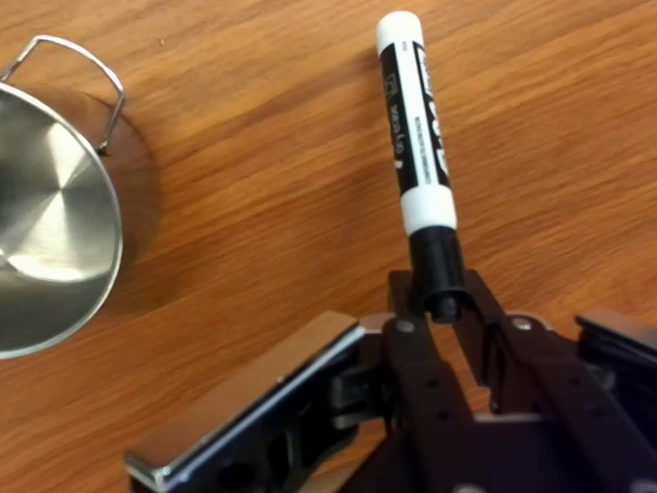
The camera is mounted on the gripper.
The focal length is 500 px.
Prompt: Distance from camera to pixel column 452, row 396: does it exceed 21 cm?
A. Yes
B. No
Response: B.

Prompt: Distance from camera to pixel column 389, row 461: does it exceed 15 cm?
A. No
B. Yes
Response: A.

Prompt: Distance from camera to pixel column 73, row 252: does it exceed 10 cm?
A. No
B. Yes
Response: B.

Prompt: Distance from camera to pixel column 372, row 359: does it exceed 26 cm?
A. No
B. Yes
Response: A.

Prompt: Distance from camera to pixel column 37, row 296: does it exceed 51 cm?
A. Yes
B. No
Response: B.

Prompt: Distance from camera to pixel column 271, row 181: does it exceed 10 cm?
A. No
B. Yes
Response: B.

